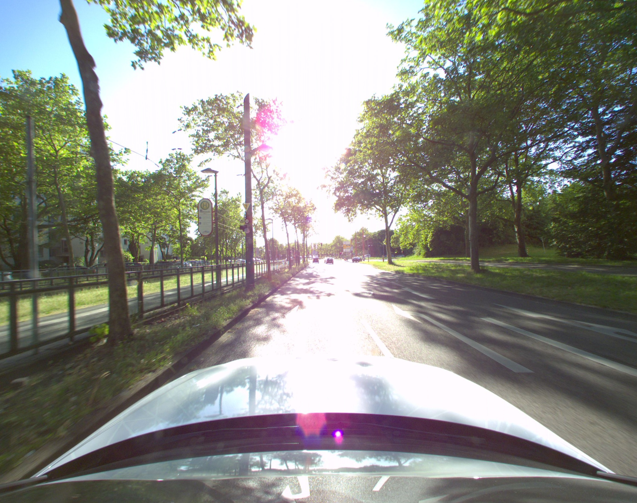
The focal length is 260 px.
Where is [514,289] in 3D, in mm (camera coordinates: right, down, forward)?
(7426, 1432, 9945)

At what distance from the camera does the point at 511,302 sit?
838 cm

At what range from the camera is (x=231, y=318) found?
5922 millimetres

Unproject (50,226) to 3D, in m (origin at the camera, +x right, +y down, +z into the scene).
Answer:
(-22.74, -2.08, 21.47)

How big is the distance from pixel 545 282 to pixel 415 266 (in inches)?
565

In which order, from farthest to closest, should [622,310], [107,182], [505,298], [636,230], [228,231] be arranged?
[228,231], [636,230], [505,298], [622,310], [107,182]

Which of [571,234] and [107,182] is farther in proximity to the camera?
[571,234]

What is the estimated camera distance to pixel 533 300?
8667 mm

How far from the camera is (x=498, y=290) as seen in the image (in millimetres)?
10332

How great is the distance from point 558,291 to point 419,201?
2309 centimetres

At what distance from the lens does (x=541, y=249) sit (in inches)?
1557

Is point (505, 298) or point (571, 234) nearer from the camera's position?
point (505, 298)

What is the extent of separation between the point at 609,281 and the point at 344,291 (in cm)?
926

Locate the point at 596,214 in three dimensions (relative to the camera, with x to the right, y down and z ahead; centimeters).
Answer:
(1915, -249, 1829)

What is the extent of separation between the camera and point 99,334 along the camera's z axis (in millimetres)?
3837

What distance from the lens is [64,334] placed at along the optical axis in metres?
3.86

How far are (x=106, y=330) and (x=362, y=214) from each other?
3965 cm

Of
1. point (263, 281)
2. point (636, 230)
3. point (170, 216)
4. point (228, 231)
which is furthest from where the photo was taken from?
point (228, 231)

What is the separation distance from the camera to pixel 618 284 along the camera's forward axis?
882 centimetres

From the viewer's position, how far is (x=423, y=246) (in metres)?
45.6

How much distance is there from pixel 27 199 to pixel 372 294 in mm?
9493

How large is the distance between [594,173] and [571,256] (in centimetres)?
689

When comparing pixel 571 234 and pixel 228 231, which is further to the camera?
pixel 228 231
